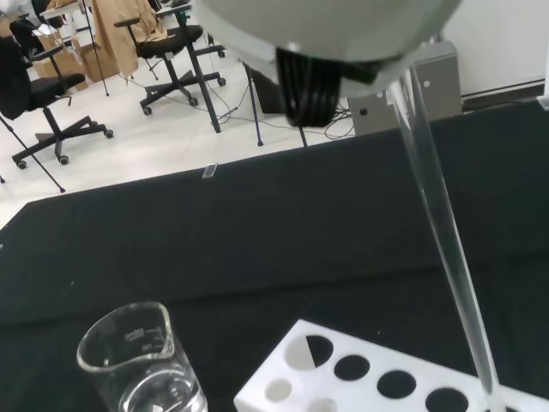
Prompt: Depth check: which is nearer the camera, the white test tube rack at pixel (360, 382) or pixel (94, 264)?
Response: Pretty sure it's the white test tube rack at pixel (360, 382).

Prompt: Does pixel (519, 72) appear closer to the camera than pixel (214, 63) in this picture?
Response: yep

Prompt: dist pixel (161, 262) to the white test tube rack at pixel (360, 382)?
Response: The distance is about 39.0 cm.

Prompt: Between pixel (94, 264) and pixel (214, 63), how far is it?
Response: Looks like 418.4 cm.

